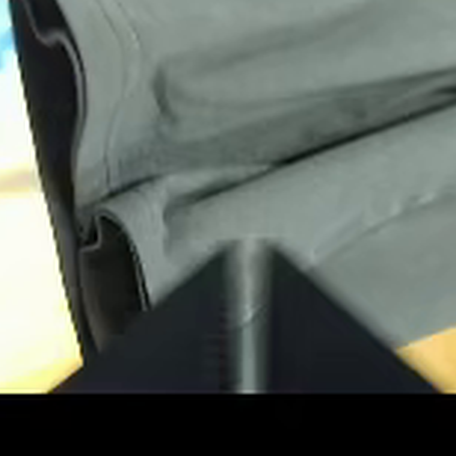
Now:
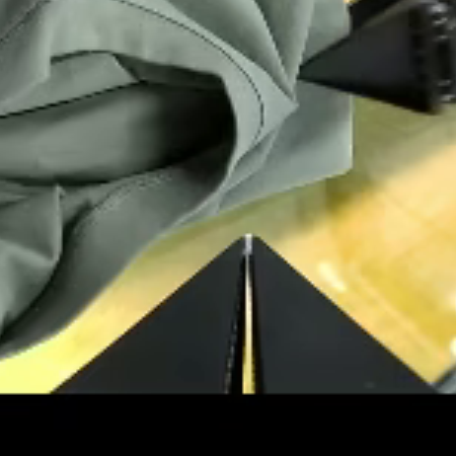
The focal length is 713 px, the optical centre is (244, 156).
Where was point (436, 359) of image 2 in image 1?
out of view
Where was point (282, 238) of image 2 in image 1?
out of view
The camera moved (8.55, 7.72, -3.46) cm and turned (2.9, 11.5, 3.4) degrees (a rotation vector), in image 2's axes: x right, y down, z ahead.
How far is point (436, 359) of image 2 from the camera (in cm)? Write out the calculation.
In image 1: out of view, so can't triangulate
Depth ~ 57.5 cm
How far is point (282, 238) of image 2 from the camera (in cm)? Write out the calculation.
In image 1: out of view, so can't triangulate
Depth ~ 46.1 cm
